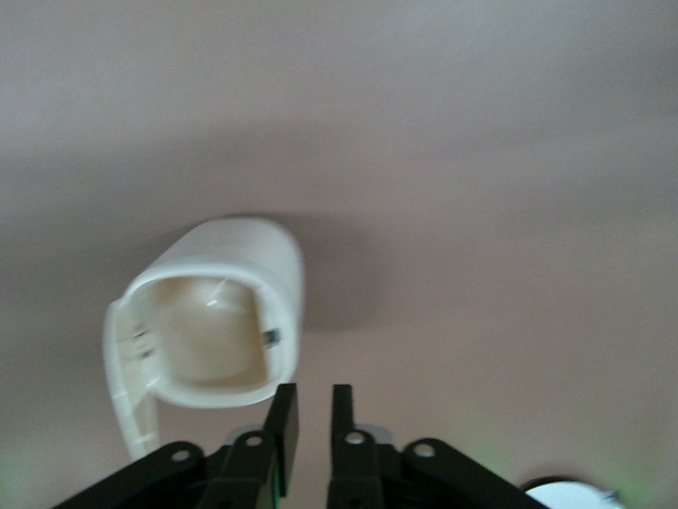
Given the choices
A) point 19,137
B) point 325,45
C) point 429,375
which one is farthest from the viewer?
point 429,375

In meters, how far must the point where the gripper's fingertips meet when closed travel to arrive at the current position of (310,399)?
0.383

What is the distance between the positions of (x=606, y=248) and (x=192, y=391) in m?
0.434

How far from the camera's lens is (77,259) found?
43.5cm

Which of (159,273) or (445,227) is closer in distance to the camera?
(159,273)

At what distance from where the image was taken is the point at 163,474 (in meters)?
0.095

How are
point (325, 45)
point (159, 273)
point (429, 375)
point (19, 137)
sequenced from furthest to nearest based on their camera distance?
1. point (429, 375)
2. point (19, 137)
3. point (325, 45)
4. point (159, 273)

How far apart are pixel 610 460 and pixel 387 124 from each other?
21.73 inches

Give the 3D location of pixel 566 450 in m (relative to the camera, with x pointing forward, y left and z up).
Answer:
(0.551, -0.303, -0.266)

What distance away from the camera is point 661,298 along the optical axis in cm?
45.4

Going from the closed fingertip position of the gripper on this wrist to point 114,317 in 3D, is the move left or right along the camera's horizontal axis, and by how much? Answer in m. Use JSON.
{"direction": "left", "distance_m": 0.160}

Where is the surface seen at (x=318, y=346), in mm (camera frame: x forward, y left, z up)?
(481, 30, -107)

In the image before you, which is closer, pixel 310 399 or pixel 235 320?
pixel 235 320

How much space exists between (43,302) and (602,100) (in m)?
0.613

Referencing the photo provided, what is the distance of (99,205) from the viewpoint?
41.0cm

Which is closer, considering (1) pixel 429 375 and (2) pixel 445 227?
(2) pixel 445 227

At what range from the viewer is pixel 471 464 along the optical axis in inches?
3.80

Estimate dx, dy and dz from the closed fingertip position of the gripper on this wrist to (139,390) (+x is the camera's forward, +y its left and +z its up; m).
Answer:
(0.166, 0.152, -0.054)

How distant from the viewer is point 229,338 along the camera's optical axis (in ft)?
1.269

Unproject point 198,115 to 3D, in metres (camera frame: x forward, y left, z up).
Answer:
(0.375, 0.134, 0.129)

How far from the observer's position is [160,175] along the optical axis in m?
0.398

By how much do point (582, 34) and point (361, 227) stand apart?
0.842 feet

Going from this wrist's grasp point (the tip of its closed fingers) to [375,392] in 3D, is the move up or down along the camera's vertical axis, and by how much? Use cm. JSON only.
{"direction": "down", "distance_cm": 11.9}

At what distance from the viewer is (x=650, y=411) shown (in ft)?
1.713

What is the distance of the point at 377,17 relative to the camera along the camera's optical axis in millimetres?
342

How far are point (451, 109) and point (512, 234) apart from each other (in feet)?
0.474

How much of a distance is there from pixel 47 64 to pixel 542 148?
0.458 m
